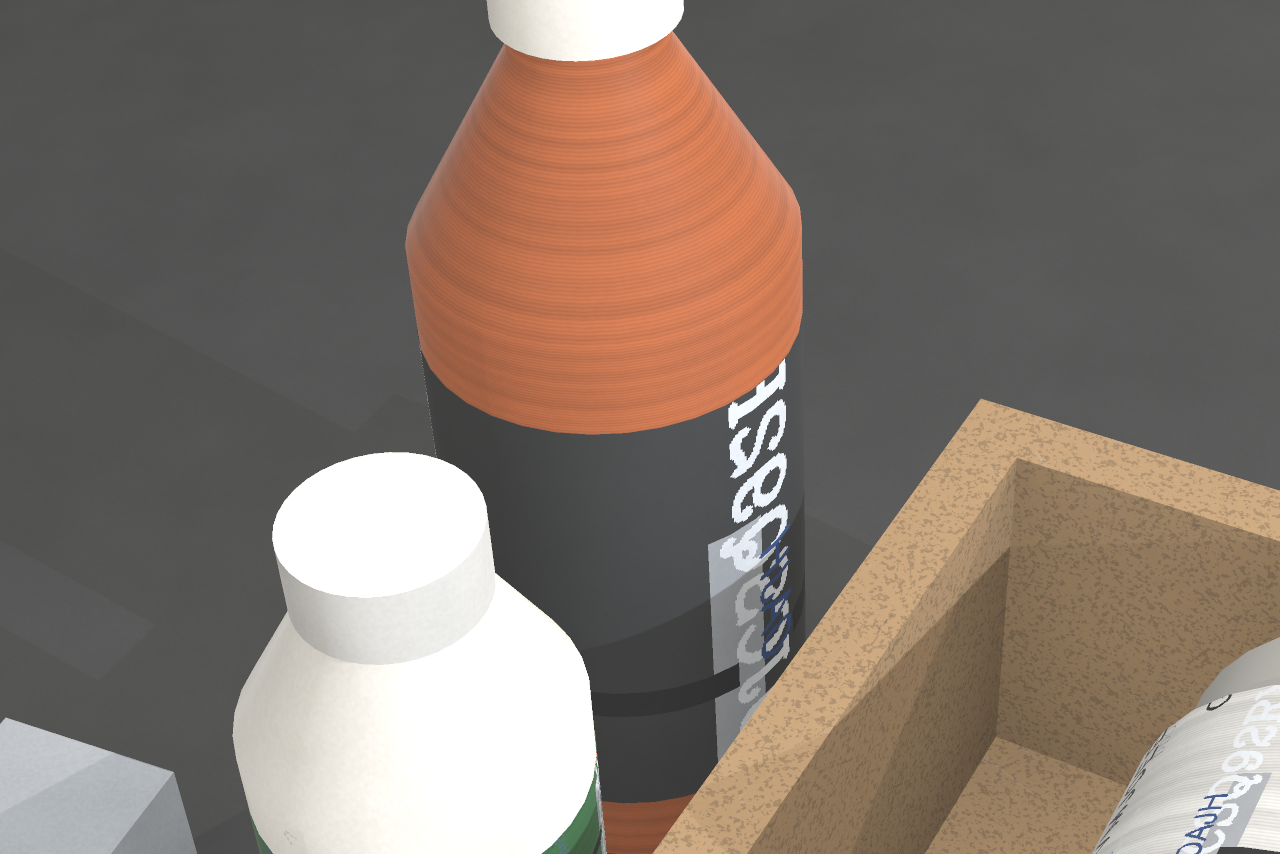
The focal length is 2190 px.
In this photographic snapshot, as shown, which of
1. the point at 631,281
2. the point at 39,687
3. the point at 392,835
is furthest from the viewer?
the point at 39,687

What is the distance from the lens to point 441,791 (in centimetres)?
30.8

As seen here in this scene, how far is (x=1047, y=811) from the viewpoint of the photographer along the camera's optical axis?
1.353ft

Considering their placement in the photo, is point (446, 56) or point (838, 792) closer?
point (838, 792)

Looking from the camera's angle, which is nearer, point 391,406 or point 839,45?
point 391,406

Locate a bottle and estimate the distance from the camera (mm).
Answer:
(411,682), 305 mm

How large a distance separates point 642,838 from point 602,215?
5.31 inches

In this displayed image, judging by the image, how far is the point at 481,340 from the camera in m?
0.342

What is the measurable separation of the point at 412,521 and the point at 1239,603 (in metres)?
0.152

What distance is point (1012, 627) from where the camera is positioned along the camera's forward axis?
40.7cm

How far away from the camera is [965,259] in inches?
21.89

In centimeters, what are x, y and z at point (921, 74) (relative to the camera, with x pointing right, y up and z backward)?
(8.1, 10.1, -62.6)

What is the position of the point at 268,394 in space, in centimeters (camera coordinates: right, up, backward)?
(-9.0, 0.8, -52.9)

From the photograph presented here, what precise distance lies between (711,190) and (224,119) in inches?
12.66

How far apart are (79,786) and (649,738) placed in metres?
0.103

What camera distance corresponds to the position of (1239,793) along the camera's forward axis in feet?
1.011

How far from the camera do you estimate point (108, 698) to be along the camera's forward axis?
454 mm

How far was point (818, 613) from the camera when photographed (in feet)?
1.515
